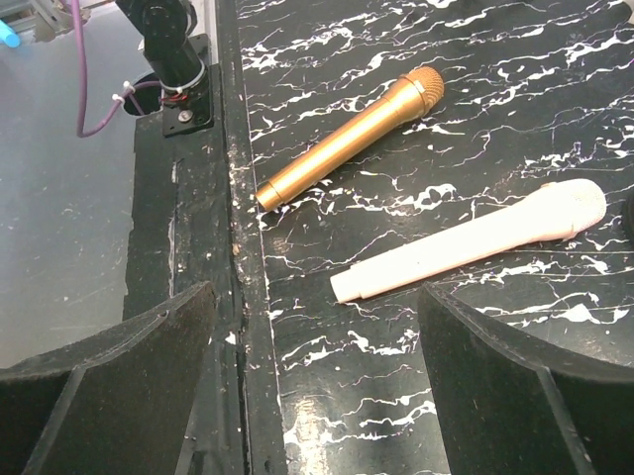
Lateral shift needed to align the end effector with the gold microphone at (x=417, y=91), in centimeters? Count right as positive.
+10.5

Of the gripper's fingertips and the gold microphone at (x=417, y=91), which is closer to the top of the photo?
the gold microphone at (x=417, y=91)

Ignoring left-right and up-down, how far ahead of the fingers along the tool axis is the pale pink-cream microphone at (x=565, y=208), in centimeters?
13.9

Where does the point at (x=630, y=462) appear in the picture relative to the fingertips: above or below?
below

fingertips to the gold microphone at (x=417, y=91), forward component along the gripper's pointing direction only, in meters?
0.299

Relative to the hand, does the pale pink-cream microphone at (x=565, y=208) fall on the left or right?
right

